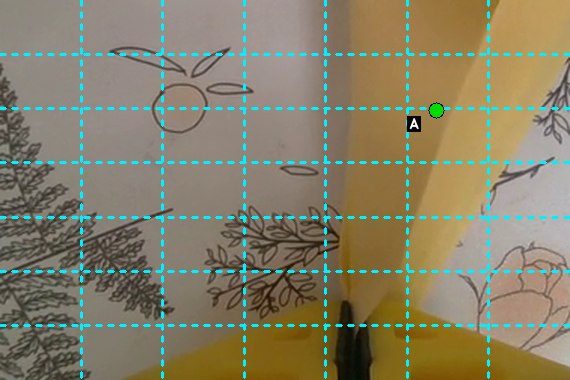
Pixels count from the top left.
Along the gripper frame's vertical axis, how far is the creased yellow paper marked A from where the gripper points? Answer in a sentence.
From the hand camera's perspective, the creased yellow paper marked A is offset from the gripper centerline by 35 mm up.

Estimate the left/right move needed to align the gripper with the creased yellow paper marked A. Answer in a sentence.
The left/right gap between the gripper fingers and the creased yellow paper marked A measures 12 mm right.

